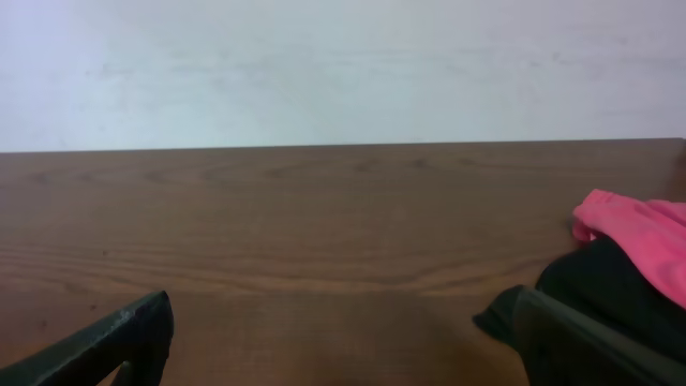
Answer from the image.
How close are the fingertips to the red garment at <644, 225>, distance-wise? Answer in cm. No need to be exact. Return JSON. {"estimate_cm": 36}
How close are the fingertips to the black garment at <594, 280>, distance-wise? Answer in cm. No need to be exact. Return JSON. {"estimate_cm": 29}
